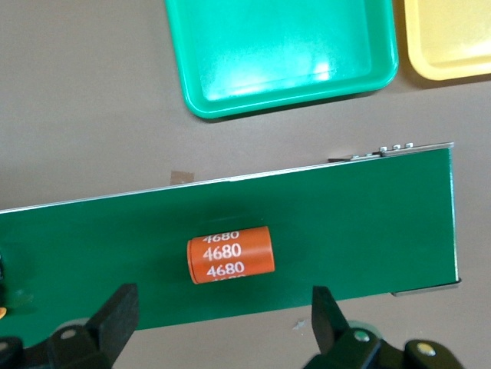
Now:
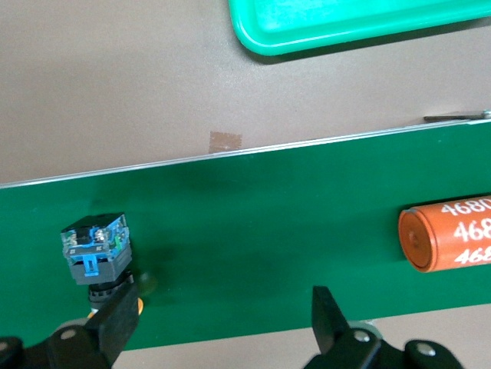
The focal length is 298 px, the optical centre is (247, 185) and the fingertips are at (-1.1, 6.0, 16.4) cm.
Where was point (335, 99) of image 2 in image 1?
[262, 146]
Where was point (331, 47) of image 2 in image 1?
[255, 111]
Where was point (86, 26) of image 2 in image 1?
[83, 98]
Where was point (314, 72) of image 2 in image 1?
[245, 128]
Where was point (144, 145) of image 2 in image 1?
[122, 180]
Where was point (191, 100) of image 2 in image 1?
[157, 148]
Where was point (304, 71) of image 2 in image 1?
[238, 128]
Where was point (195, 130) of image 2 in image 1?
[159, 169]
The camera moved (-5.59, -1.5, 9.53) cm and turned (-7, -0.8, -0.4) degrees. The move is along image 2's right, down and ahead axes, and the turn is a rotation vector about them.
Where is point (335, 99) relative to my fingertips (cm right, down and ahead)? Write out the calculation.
Same point in image 1: (262, 146)
Lens distortion: small
Corrected for the turn = (262, 146) rotated by (7, 0.8, 0.4) degrees = (267, 108)
Shift in x = 267 - 335 = -68 px
Pixels from centre = 267 - 247 = 20 px
Depth = (focal length * move right - pixels from centre * move ahead) / shift = (298 * (-5.59) - 20 * 9.53) / (-68) = (-1665.82 - 190.6) / (-68) = -1856.42 / (-68) = 27.3 cm
Right of the camera = (x - centre x) * depth / focal length = (335 - 247) * 27.3 / 298 = 8.1 cm
Down from the camera = (y - centre y) * depth / focal length = (99 - 185) * 27.3 / 298 = -7.9 cm
From the fingertips = (right, down, depth) - fingertips = (8.1, -7.9, 27.3) - (-1.1, 6.0, 16.4) = (9.2, -13.9, 10.9) cm
If I closed now, would that point be between the fingertips? no
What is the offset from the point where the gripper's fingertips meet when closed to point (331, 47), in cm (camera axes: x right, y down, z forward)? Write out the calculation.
Same point in image 1: (255, 111)
Lens distortion: small
Corrected for the turn = (255, 111) rotated by (7, 0.8, 0.4) degrees = (260, 71)
Shift in x = 260 - 331 = -71 px
Pixels from centre = 260 - 247 = 13 px
Depth = (focal length * move right - pixels from centre * move ahead) / shift = (298 * (-5.59) - 13 * 9.53) / (-71) = (-1665.82 - 123.89) / (-71) = -1789.71 / (-71) = 25.2 cm
Right of the camera = (x - centre x) * depth / focal length = (331 - 247) * 25.2 / 298 = 7.1 cm
Down from the camera = (y - centre y) * depth / focal length = (47 - 185) * 25.2 / 298 = -11.7 cm
From the fingertips = (right, down, depth) - fingertips = (7.1, -11.7, 25.2) - (-1.1, 6.0, 16.4) = (8.2, -17.7, 8.8) cm
If I closed now, would that point be between the fingertips? no
